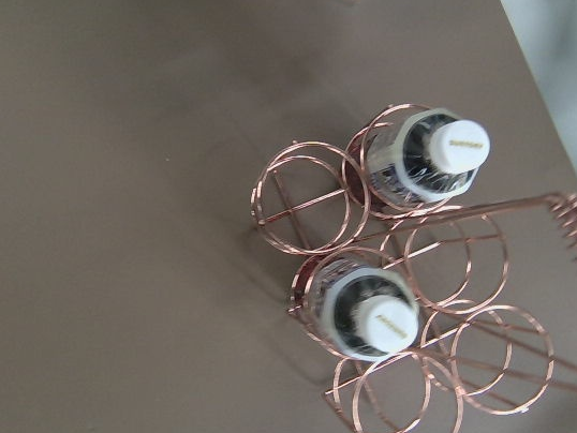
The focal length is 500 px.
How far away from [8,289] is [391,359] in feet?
1.199

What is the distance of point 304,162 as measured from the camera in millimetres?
496

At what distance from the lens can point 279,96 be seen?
0.495 meters

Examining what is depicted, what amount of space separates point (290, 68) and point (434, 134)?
0.648ft

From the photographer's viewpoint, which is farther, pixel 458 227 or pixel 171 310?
pixel 458 227

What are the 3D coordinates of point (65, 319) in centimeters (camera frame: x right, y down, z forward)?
(-20.0, 9.3, 44.6)

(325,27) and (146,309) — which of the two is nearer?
(146,309)

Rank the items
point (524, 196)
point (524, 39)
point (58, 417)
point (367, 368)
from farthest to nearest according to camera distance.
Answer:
1. point (524, 39)
2. point (524, 196)
3. point (367, 368)
4. point (58, 417)

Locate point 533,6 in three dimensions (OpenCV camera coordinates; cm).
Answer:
(32.6, -27.9, 66.8)

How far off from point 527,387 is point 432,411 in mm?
112

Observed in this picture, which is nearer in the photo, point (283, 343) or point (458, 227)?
point (283, 343)

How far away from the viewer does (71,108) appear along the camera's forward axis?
0.458m

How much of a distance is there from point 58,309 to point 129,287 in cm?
6.3

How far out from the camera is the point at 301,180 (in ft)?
1.622

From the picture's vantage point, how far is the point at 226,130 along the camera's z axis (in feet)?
1.586

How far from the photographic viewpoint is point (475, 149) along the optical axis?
0.351 meters

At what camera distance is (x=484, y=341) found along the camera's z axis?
1.712 ft

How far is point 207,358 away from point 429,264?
24.3 centimetres

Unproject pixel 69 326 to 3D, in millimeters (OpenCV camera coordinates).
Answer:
(-197, 99, 446)

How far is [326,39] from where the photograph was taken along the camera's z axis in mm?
507

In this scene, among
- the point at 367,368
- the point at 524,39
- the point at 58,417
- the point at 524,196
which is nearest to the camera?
the point at 58,417

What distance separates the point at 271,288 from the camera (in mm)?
483

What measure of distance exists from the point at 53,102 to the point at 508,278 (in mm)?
486
